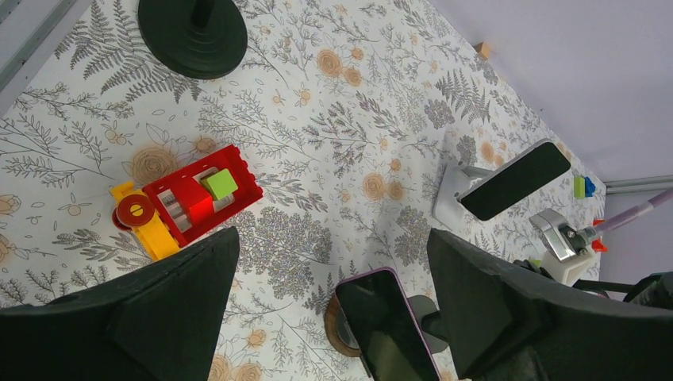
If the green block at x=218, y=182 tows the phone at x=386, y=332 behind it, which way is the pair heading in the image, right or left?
left
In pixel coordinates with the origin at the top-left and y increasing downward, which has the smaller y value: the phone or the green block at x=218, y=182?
the green block
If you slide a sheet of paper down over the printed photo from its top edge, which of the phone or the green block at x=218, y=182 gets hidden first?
the green block
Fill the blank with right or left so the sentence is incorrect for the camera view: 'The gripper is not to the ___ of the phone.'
left
